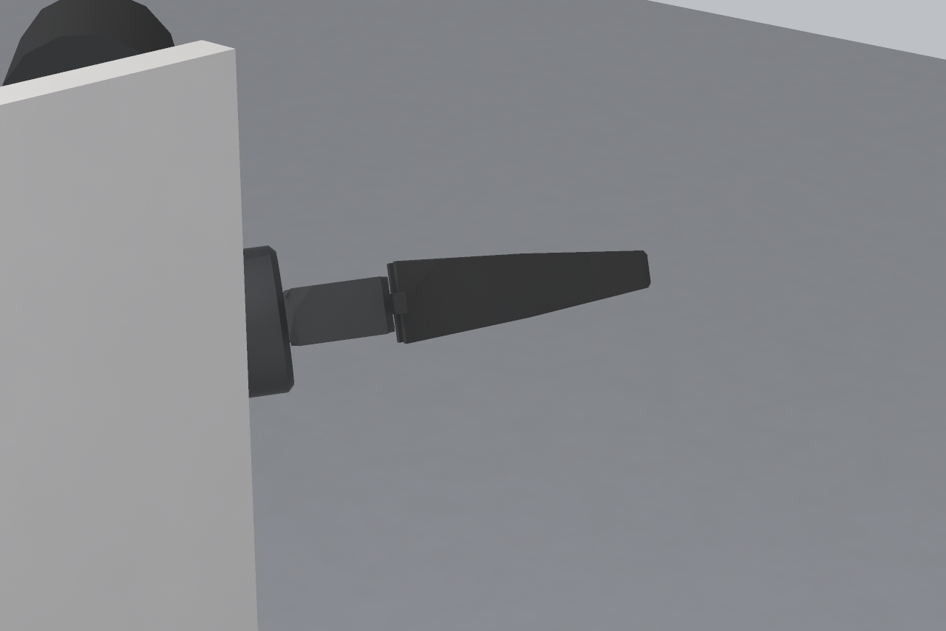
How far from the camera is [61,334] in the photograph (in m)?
0.747

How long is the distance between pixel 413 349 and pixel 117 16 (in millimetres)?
2627

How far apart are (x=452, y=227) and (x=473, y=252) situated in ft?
0.507

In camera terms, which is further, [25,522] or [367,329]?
[367,329]

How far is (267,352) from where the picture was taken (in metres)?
0.870

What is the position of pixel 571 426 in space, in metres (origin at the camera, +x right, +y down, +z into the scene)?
(0.159, 0.179, 3.178)

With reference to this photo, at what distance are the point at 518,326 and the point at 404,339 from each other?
2.683 metres

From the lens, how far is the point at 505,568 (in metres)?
2.748

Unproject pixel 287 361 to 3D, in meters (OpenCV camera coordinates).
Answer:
(-0.082, 0.020, 0.875)

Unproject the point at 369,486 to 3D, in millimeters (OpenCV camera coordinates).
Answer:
(-155, 258, 2977)

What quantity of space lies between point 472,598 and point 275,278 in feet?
6.053

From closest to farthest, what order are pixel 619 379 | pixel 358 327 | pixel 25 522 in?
pixel 25 522, pixel 358 327, pixel 619 379

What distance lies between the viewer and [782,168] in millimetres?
4445

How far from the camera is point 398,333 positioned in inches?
36.19

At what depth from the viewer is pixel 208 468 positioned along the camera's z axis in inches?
32.44

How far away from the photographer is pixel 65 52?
812mm

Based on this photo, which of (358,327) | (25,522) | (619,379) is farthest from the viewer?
(619,379)

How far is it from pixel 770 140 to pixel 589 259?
382.5 centimetres

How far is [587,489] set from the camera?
297.3 centimetres

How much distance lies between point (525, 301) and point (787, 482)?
7.118ft

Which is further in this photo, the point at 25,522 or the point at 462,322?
the point at 462,322

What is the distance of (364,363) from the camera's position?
3.406 m

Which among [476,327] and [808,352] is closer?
[476,327]
